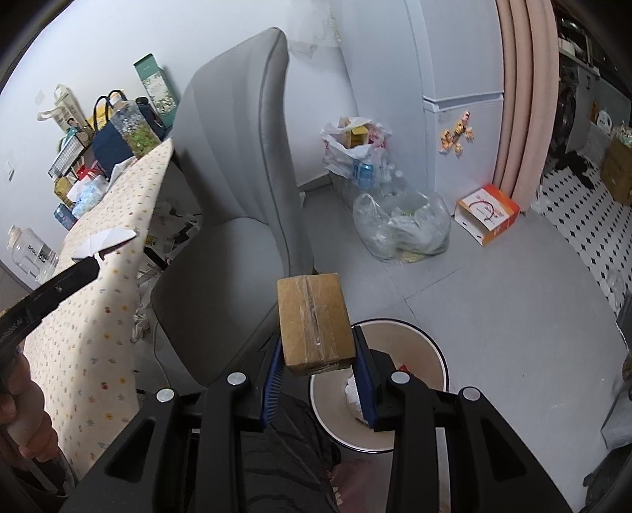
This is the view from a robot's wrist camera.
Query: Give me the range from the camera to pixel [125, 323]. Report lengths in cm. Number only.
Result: 21.0
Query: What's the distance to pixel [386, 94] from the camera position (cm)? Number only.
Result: 70.3
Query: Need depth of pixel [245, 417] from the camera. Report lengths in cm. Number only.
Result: 6.1
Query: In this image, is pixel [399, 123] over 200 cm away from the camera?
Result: no
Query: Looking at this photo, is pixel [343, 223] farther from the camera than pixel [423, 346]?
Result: yes
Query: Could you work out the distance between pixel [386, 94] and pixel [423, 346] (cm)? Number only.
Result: 85.9
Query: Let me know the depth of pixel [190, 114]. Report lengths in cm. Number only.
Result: 47.2
